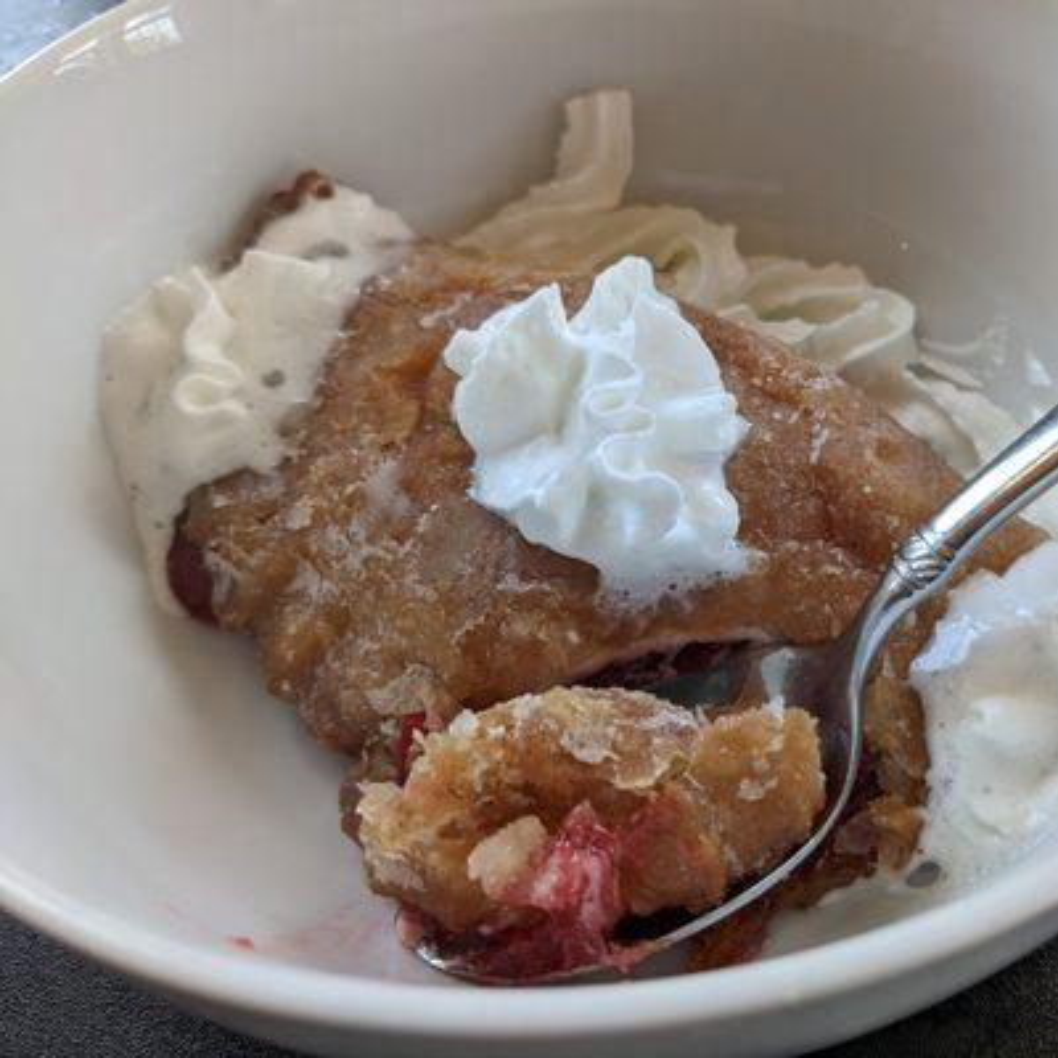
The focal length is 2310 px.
Query: Between the cream swirl at (749, 292) and the flaky pastry piece at (535, 614), which is nearer the lens?
Result: The flaky pastry piece
Query: how wide the flaky pastry piece at (535, 614) is?
Result: Approximately 73mm
